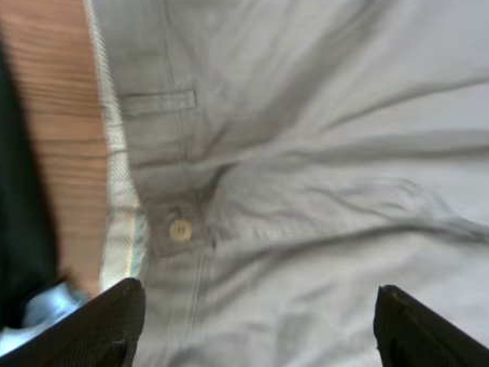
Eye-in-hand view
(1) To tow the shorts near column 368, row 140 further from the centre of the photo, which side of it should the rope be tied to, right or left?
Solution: right
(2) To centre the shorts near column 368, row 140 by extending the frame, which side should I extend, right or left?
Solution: right
